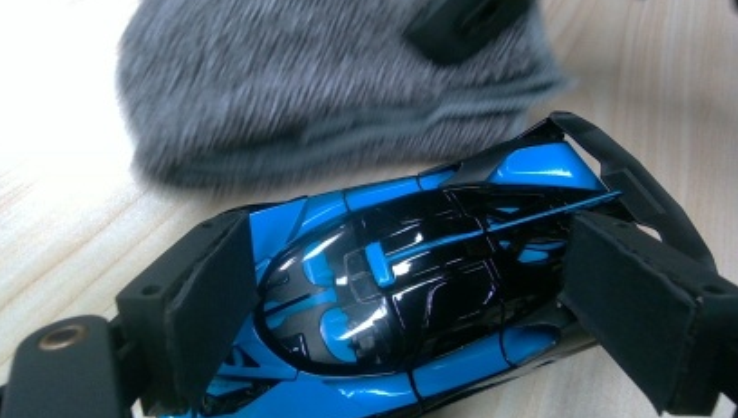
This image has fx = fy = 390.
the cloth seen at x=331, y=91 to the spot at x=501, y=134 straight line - 2.7 inches
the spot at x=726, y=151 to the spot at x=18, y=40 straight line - 12.7 inches
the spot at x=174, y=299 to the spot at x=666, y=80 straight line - 9.5 inches
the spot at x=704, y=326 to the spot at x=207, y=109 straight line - 5.1 inches
